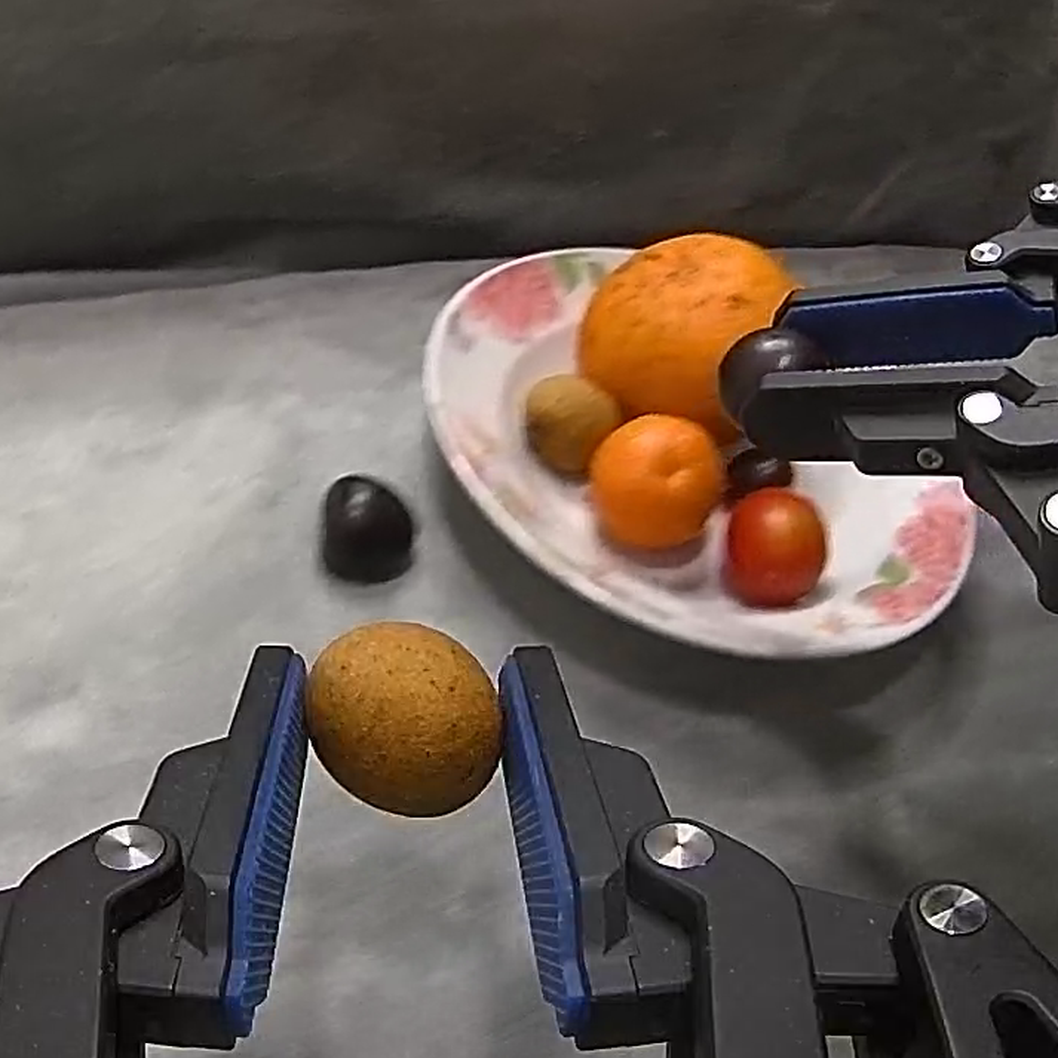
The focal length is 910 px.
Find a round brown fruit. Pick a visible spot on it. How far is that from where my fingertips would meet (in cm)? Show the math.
Where the fingertips would meet: at (402, 676), depth ≈ 13.1 cm
Round brown fruit: at (401, 708), depth ≈ 10.9 cm
Forward = object depth - fingertip depth = 10.9 - 13.1 = -2.2 cm
Right of the fingertips ≈ 0.0 cm
Down from the fingertips ≈ -0.2 cm
Total distance = √(forward² + right² + down²) = √((-2.2)² + 0.0² + (-0.2)²) = 2.2 cm
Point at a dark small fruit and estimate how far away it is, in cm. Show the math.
Location: (367, 527)
Edges: (368, 477), (368, 582)
Size in the image = 582 - 477 = 105 px
True size ≈ 2.7 cm
Distance from the camera = focal length · true size / size in the image = 910 · 2.7 / 105 = 23.4 cm
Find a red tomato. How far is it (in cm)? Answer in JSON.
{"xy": [772, 533], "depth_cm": 23.2}
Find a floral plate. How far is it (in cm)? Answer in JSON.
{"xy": [904, 533], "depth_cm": 25.0}
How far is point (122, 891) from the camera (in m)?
0.072
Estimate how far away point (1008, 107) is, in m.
0.408
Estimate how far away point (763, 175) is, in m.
0.396
